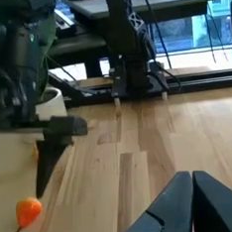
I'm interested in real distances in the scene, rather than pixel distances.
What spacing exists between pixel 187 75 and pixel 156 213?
745 millimetres

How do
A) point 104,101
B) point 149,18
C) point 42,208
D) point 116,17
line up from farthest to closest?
point 149,18 > point 104,101 > point 116,17 > point 42,208

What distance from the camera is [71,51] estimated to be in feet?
3.396

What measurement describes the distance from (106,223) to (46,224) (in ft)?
0.263

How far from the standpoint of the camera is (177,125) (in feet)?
1.980

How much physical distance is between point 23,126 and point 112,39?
13.51 inches

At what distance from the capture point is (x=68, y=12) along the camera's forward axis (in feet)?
4.364

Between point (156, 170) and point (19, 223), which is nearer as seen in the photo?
point (19, 223)

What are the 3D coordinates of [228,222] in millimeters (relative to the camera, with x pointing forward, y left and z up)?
(65, -24, -23)

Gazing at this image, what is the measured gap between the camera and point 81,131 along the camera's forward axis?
39.5cm

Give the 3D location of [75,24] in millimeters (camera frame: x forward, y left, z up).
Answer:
(1185, 137, 324)

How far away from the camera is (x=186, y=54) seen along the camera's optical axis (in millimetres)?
3546

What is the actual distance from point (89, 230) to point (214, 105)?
38.2cm

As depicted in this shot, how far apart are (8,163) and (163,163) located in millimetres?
269

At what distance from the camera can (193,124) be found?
0.597 metres

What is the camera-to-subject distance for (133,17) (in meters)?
0.673

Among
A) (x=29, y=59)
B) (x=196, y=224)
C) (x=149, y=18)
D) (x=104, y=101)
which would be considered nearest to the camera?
(x=196, y=224)

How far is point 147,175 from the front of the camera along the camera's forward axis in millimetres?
482

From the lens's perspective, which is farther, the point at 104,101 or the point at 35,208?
the point at 104,101

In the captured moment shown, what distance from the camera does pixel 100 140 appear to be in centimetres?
60.2

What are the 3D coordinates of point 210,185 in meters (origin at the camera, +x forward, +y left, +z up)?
(0.088, -0.027, -0.020)

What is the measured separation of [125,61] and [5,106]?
409mm

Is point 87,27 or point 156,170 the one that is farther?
point 87,27
